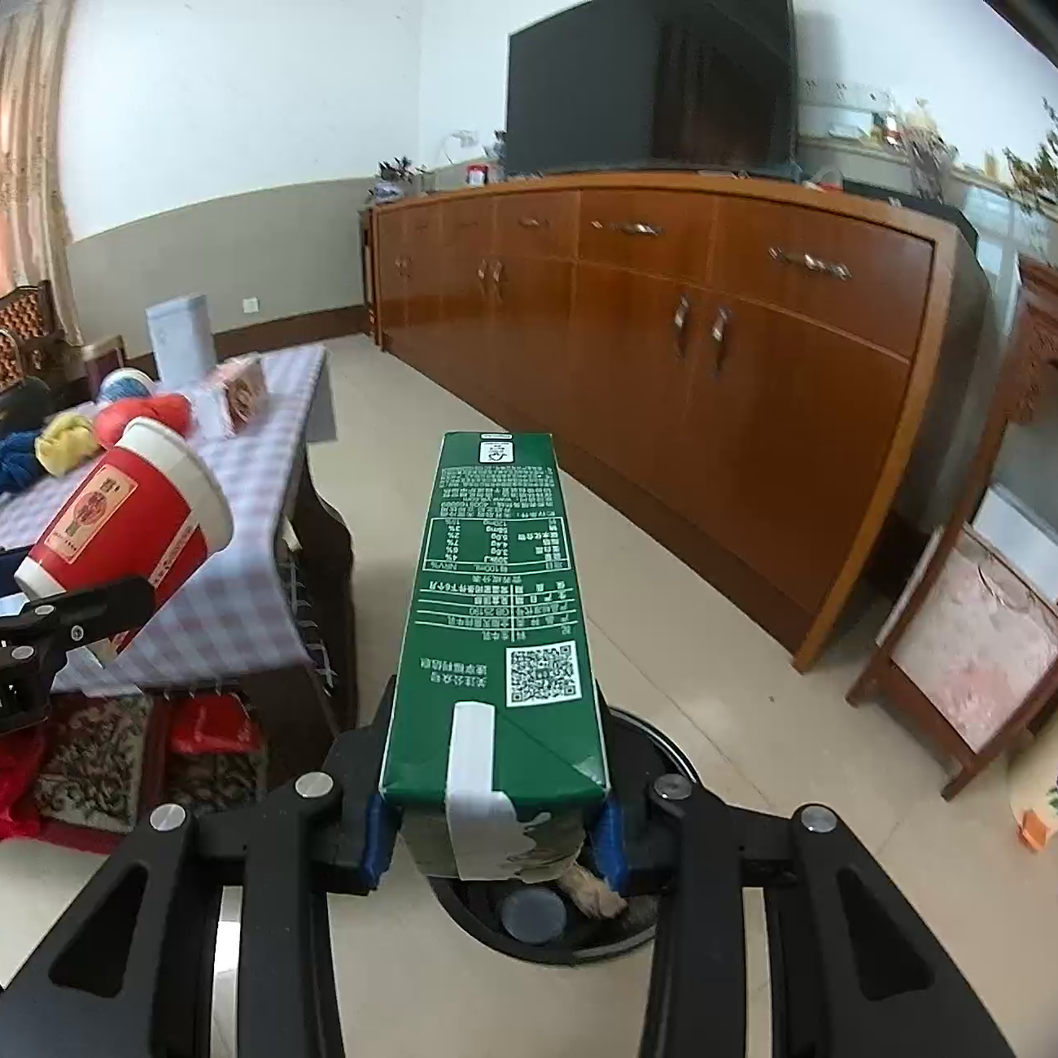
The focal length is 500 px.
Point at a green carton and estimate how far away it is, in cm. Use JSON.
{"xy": [495, 754], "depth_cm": 8.5}
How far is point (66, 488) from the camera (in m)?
0.356
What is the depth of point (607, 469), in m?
1.133
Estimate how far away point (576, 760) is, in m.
0.083
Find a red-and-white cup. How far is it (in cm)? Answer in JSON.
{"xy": [151, 512], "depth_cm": 15.0}
